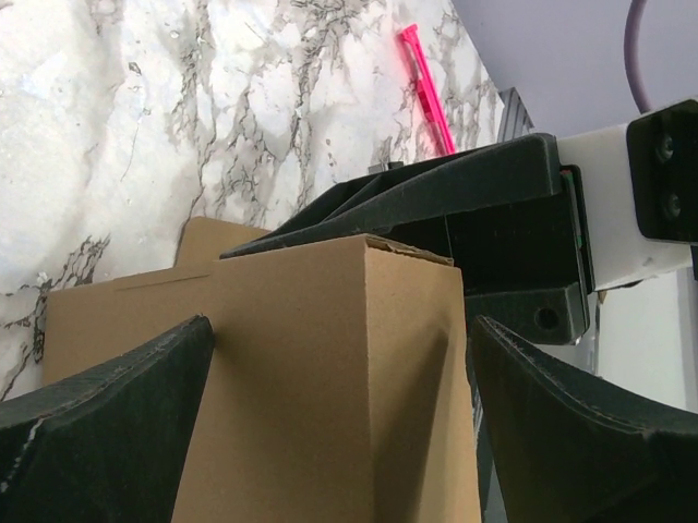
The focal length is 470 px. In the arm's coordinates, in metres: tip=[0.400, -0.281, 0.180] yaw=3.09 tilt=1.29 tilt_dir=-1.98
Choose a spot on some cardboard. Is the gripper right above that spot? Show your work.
Cardboard: at (334, 435)
Where the gripper would land: (340, 326)
Gap right in the picture ≈ -0.015 m
Gap up in the picture ≈ -0.031 m
Picture right, in the arm's axes = (cos(yaw), sin(yaw)) = (cos(3.09), sin(3.09)) = (-0.999, 0.052)
Picture up, in the arm's axes = (-sin(yaw), cos(yaw)) = (-0.052, -0.999)
Move = gap right × picture right + gap up × picture up = -0.015 × (-0.999, 0.052) + (-0.031) × (-0.052, -0.999) = (0.017, 0.030) m
Goal = tip + move = (0.400, -0.281) + (0.017, 0.030) = (0.417, -0.251) m
Distance to move = √(0.017² + 0.030²) = 0.034 m
Lined up (within 0.02 m)? 0.034 ≥ 0.02, so no
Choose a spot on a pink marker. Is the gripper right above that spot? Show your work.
Pink marker: at (431, 104)
Where the gripper would land: (340, 326)
Gap right in the picture ≈ 0.305 m
Gap up in the picture ≈ 0.294 m
Picture right, in the arm's axes = (cos(yaw), sin(yaw)) = (cos(3.09), sin(3.09)) = (-0.999, 0.052)
Picture up, in the arm's axes = (-sin(yaw), cos(yaw)) = (-0.052, -0.999)
Move = gap right × picture right + gap up × picture up = 0.305 × (-0.999, 0.052) + 0.294 × (-0.052, -0.999) = (-0.320, -0.278) m
Goal = tip + move = (0.400, -0.281) + (-0.320, -0.278) = (0.080, -0.559) m
Distance to move = √((-0.320)² + (-0.278)²) = 0.424 m
Lined up (within 0.02 m)? 0.424 ≥ 0.02, so no
